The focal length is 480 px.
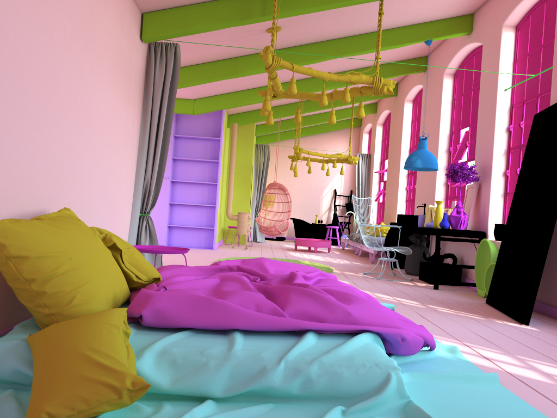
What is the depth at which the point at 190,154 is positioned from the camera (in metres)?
10.3

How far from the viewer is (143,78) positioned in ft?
18.1

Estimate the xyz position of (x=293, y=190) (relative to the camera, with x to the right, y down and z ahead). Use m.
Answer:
(0.48, -0.77, 15.61)

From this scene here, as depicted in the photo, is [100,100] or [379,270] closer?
[100,100]

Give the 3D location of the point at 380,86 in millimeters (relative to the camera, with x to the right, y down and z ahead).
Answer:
(1135, -1427, 5367)

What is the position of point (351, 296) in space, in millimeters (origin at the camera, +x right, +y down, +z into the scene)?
(446, 505, 2959)

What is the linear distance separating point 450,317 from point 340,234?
9854 millimetres

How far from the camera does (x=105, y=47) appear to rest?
13.7 feet

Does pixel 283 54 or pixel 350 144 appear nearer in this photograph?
pixel 283 54

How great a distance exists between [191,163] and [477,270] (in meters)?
6.28

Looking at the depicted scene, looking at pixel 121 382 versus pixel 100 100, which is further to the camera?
pixel 100 100

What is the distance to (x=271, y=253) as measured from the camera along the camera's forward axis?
10160 mm

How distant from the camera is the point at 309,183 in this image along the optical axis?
1562 cm

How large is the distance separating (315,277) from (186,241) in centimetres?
699

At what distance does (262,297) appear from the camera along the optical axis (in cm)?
273

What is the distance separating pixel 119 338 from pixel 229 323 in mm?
584

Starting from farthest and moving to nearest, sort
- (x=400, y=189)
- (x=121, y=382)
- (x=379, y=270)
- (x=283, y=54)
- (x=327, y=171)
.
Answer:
(x=327, y=171) → (x=400, y=189) → (x=379, y=270) → (x=283, y=54) → (x=121, y=382)

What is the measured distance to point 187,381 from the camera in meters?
2.17

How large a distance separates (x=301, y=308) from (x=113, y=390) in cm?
116

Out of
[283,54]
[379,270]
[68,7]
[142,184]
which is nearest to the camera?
[68,7]

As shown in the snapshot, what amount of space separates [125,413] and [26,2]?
2.33 m

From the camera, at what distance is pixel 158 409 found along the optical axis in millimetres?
2085

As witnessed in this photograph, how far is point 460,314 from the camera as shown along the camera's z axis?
4758 millimetres
